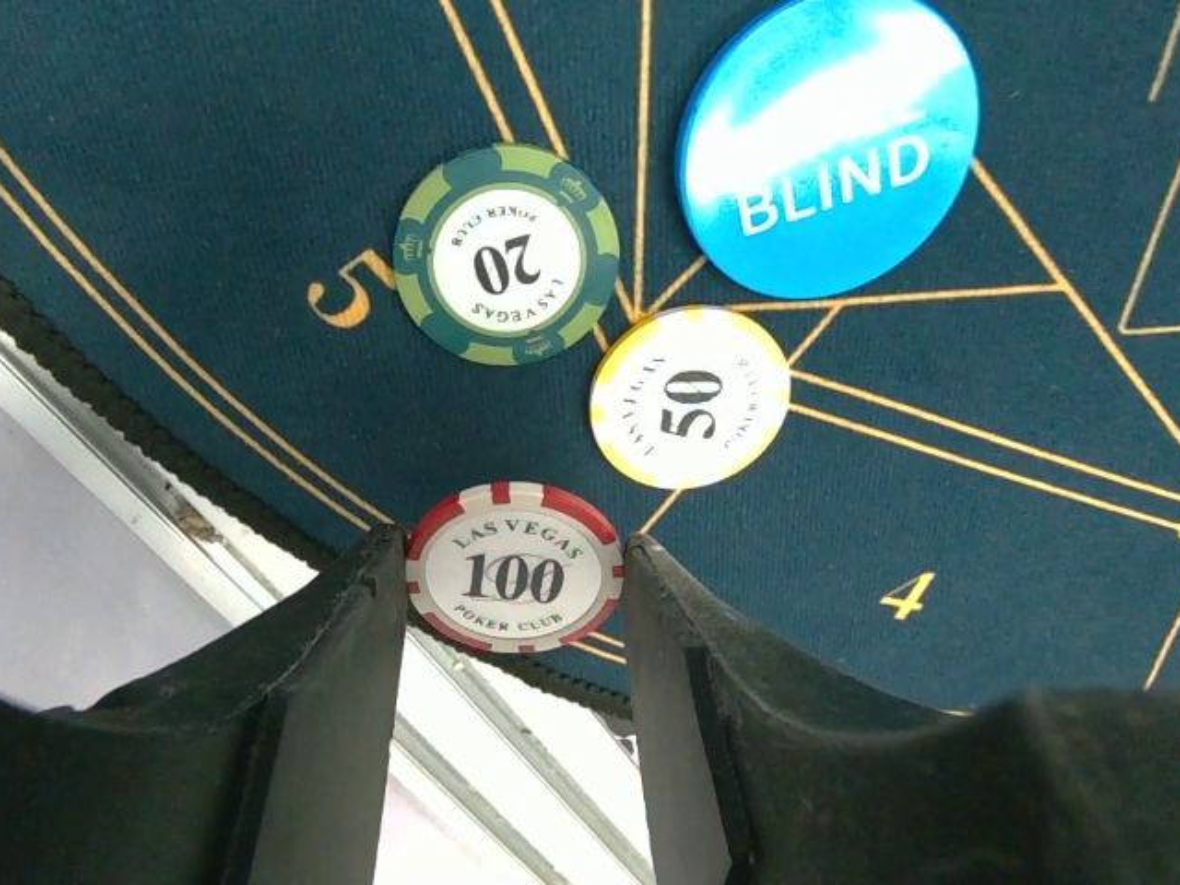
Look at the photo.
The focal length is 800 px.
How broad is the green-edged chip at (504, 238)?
3.9 cm
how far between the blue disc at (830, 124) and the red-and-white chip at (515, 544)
8.8 cm
